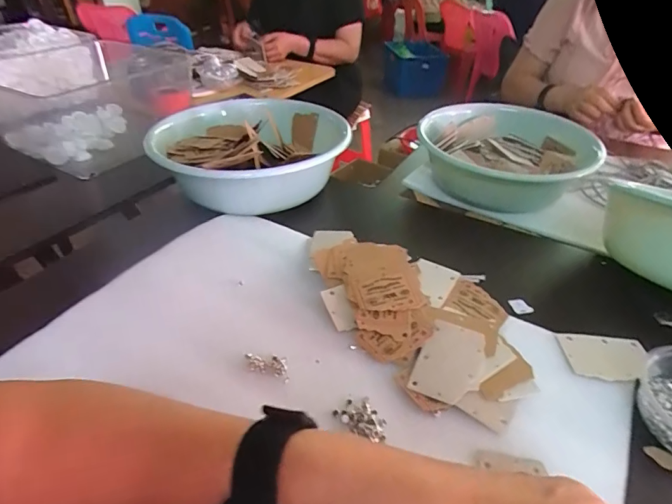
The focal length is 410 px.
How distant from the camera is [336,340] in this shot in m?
0.425

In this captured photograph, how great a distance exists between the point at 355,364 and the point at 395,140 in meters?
1.246

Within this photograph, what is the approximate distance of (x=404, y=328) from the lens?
42.0 cm

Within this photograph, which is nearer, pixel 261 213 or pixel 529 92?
pixel 261 213

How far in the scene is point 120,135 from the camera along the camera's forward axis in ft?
2.960

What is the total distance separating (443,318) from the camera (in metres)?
0.428

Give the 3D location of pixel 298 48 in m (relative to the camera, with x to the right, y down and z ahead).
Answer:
(-0.136, -0.734, 1.489)

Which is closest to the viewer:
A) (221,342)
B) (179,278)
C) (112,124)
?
(221,342)

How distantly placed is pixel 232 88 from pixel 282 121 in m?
0.502

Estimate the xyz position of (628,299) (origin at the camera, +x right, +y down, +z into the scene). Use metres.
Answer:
(0.367, 0.059, 0.519)

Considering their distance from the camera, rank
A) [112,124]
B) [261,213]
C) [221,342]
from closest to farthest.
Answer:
[221,342], [261,213], [112,124]

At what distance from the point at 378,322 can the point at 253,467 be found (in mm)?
255

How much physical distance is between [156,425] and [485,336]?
12.33 inches

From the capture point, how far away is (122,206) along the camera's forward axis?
2.215 ft

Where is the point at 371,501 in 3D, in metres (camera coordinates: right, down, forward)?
(0.014, 0.095, 0.157)

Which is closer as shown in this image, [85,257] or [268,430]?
[268,430]

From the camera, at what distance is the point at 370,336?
41.9cm

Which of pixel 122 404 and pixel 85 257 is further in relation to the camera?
pixel 85 257

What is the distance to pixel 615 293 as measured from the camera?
52.6 cm

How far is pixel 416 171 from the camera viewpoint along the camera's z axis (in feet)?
2.675

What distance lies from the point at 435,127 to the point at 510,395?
0.562m

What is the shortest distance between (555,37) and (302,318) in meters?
1.164

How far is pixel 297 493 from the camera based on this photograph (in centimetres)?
16.6
